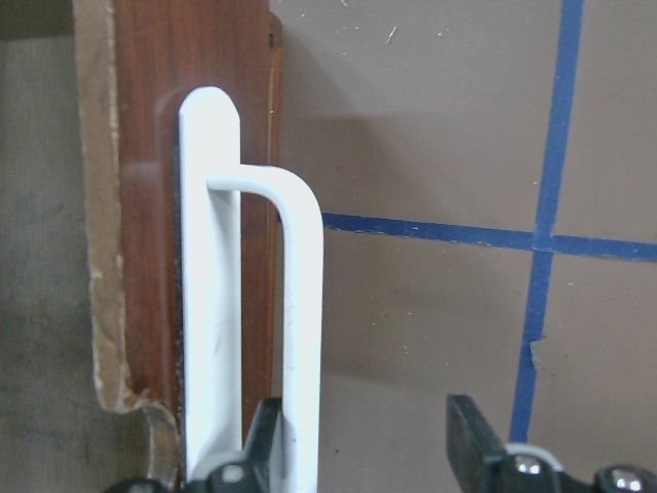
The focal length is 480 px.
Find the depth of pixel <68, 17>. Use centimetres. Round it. Somewhere near 20 centimetres.
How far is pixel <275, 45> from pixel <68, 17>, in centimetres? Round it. Straight line: 12 centimetres.
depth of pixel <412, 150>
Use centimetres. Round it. The camera is 27 centimetres from pixel <412, 150>.
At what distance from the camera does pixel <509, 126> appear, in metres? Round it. Somewhere near 0.25 metres.
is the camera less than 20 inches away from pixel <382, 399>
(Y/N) Y.
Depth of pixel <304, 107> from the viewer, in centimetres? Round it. It's 29 centimetres away.
